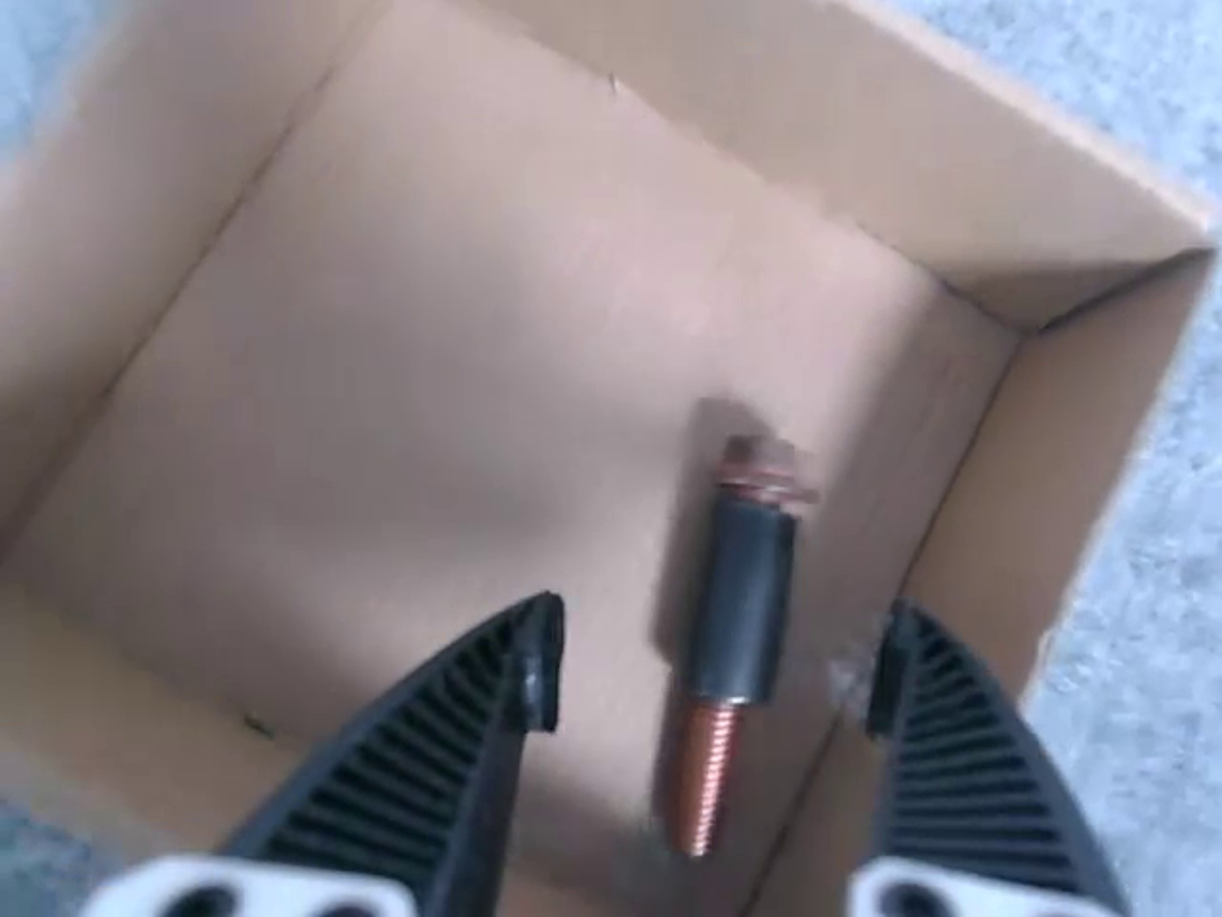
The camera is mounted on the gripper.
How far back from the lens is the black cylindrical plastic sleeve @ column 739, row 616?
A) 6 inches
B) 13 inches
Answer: A
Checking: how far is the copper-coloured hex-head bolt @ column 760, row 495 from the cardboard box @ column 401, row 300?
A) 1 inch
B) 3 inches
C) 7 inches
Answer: B
